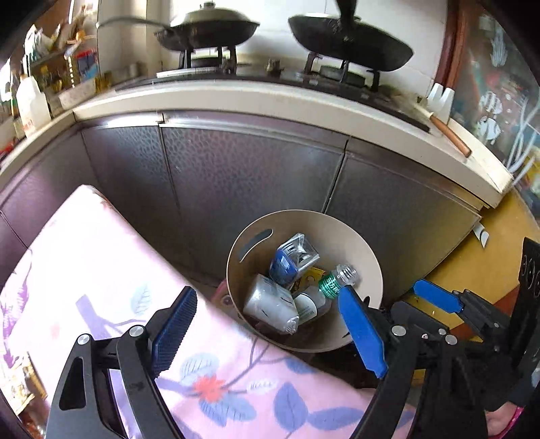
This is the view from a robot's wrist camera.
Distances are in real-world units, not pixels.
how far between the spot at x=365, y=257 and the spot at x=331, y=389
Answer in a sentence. Going straight from the spot at x=365, y=257 to the spot at x=331, y=389 covers 0.209 metres.
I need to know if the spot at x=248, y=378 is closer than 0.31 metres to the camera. Yes.
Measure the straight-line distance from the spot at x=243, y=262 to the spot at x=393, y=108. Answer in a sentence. The straight-line distance between the spot at x=243, y=262 and the spot at x=393, y=108 is 0.397 metres.
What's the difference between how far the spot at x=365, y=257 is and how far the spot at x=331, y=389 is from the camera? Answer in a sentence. Seen from the camera, the spot at x=365, y=257 lies further off than the spot at x=331, y=389 by about 0.159 metres.
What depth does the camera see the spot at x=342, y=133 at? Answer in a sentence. The z-distance from the camera to the spot at x=342, y=133 is 0.278 metres.
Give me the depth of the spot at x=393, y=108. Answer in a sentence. The spot at x=393, y=108 lies at roughly 0.289 metres from the camera.
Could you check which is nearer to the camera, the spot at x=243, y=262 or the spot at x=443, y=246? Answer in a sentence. Of the spot at x=243, y=262 and the spot at x=443, y=246, nearest the camera position is the spot at x=243, y=262.
